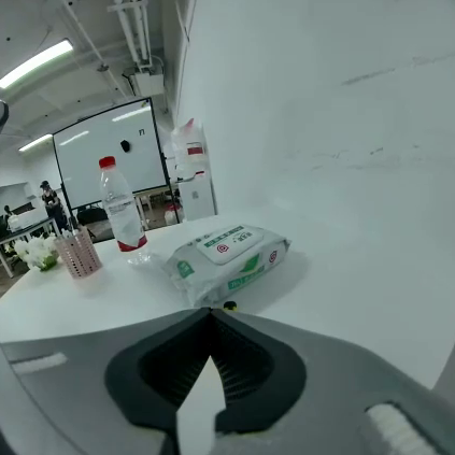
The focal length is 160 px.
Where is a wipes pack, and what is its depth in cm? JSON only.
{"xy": [216, 262], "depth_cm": 21.2}
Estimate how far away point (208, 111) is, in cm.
100.6
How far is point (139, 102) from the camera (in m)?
1.230
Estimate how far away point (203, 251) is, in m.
0.234
